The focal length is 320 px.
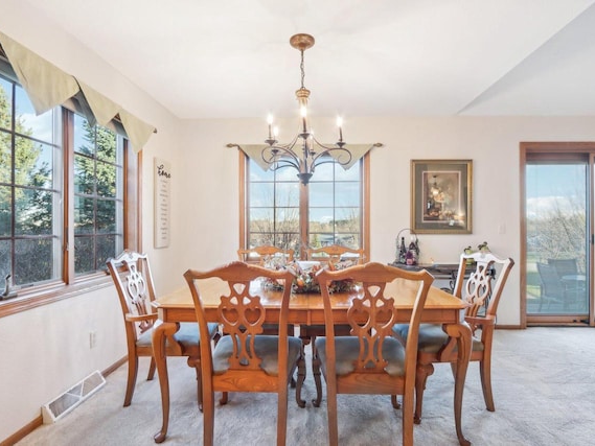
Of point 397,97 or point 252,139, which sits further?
point 252,139

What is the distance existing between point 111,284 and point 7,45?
5.62 ft

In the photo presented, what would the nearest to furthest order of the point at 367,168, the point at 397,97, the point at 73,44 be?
the point at 73,44, the point at 397,97, the point at 367,168

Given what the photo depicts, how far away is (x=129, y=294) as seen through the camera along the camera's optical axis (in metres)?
2.23

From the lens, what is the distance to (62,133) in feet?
7.31

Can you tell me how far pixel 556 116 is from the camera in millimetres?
3640

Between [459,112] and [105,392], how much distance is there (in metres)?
4.30

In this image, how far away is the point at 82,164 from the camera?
8.04ft

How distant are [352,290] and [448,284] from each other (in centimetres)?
229

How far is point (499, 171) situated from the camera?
368 centimetres

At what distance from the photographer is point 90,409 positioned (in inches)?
81.3

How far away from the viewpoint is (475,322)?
6.38ft

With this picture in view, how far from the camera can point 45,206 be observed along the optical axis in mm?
2121

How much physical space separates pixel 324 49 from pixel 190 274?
1882 mm

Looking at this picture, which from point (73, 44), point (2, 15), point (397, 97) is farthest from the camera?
point (397, 97)

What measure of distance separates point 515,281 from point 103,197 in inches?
172

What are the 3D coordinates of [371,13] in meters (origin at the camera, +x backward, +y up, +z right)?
(-1.90, 1.27, 0.45)

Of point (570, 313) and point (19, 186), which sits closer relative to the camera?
point (19, 186)

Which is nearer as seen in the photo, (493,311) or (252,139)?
(493,311)

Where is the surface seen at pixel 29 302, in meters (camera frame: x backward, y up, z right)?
(-1.87, -0.46, -1.55)

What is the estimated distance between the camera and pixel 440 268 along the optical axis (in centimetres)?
338

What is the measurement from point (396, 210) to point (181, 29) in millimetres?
2798

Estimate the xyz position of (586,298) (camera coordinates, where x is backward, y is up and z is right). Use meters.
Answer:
(-3.71, -0.91, 3.48)
